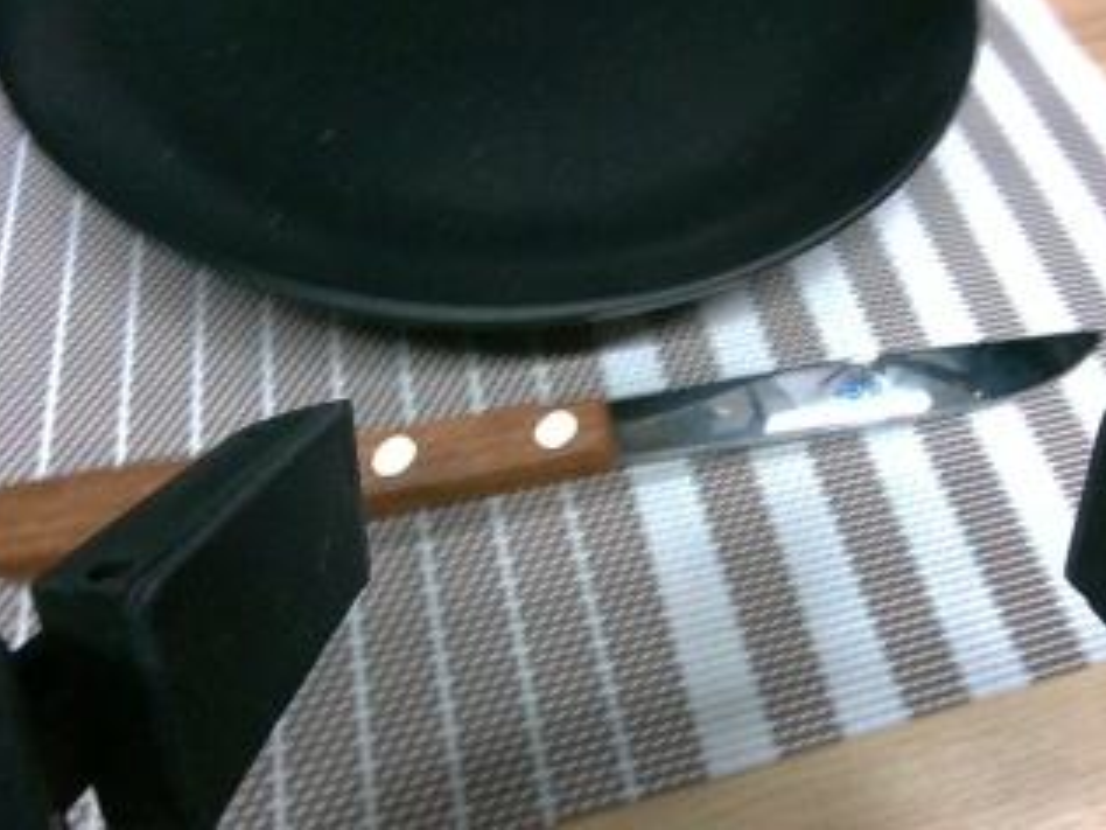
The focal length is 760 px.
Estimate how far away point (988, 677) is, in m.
0.13
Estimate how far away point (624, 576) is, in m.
0.13
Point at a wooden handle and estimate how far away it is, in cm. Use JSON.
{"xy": [484, 450], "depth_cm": 12.8}
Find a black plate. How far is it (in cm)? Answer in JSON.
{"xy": [484, 148], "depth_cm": 16.4}
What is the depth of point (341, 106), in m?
0.17
